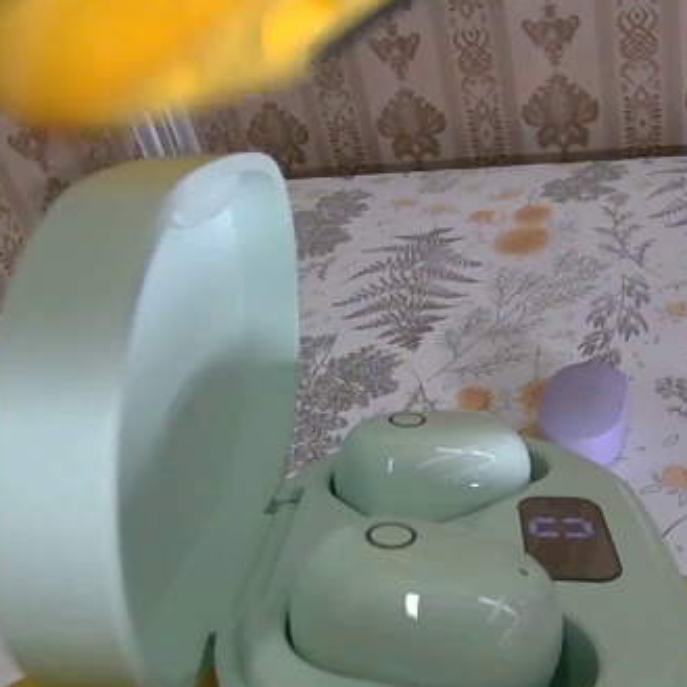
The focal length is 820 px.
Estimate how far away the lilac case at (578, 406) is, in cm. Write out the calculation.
Physical size ≈ 4.2 cm
Edges: (542, 397), (627, 418)
Size in pixels = √((627 − 542)² + (418 − 397)²) = 88 px
Distance from the camera = focal length × physical size / size in pixels = 820 × 4.2 / 88 = 39.1 cm
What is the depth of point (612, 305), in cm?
49.3
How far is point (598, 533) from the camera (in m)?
0.077
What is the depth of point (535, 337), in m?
0.480
